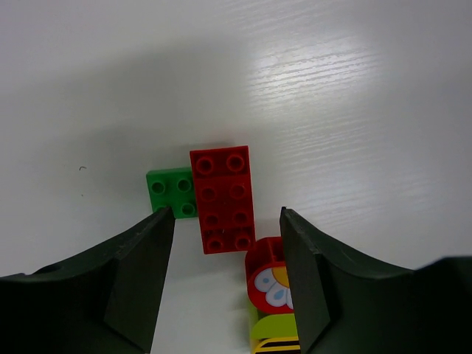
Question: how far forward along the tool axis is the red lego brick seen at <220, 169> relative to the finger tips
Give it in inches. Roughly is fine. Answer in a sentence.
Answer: Counting only the direction the gripper points, the red lego brick seen at <220, 169> is ahead of the jaw tips by 1 inch.

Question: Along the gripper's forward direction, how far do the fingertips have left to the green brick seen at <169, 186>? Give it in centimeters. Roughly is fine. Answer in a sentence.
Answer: For the fingertips to be even with the green brick seen at <169, 186>, the arm must advance 3 centimeters.

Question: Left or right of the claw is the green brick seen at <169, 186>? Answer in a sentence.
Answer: In this image, the green brick seen at <169, 186> sits on the gripper's left.

